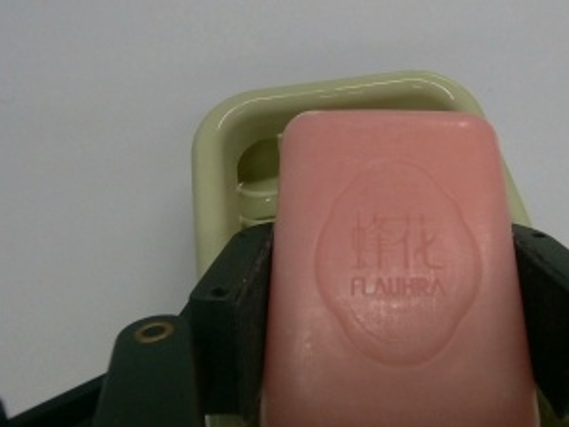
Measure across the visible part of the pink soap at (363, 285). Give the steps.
True size ≈ 4.7 cm
Edge pixels: (273, 285), (516, 285)
Size in the image = 516 - 273 = 243 px
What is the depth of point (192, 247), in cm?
13.5
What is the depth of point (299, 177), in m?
0.085
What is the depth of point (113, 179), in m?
0.145
